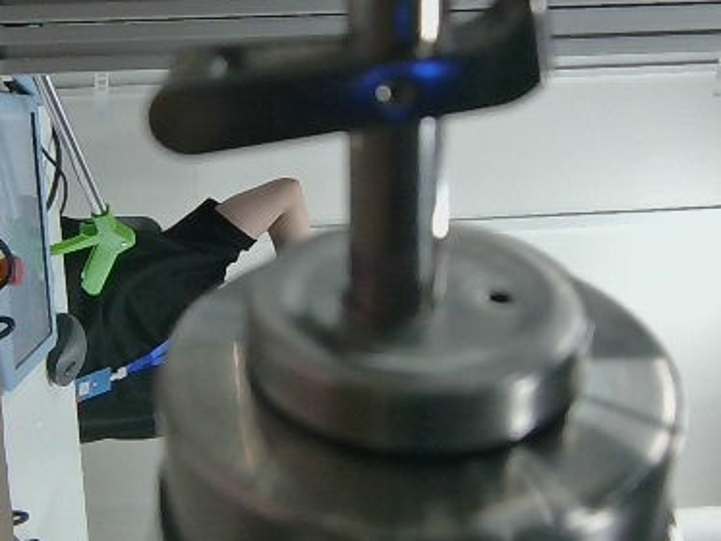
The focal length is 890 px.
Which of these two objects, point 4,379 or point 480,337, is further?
point 4,379

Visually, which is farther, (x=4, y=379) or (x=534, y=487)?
(x=4, y=379)

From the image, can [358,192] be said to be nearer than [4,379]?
Yes

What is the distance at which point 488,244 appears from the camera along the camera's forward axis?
7.41 inches

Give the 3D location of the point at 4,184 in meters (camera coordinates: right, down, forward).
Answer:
(-0.358, -0.086, 0.879)

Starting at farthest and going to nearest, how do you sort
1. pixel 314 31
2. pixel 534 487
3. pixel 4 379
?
pixel 4 379 > pixel 314 31 > pixel 534 487

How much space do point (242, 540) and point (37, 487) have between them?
100.8cm

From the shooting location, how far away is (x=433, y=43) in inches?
6.26

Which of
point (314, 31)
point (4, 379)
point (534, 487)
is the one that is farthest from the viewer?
point (4, 379)

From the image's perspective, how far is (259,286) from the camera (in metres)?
0.180

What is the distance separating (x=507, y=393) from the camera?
0.150 metres

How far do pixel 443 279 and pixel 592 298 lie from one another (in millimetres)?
36

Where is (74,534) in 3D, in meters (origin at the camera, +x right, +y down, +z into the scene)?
(-0.406, 0.374, 1.276)

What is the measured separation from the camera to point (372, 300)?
0.167m

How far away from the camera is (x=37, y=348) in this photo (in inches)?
38.40

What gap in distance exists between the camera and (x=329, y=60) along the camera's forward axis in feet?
0.542

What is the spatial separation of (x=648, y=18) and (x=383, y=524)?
503 millimetres

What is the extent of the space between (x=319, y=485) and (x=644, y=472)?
0.179 feet

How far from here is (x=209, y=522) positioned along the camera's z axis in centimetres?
15.9

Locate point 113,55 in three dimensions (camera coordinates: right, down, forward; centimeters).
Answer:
(-15.0, -13.1, 52.9)

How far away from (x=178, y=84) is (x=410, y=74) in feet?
0.180

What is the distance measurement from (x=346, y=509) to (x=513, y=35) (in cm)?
9.1

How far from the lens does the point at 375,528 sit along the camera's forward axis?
14.5 centimetres
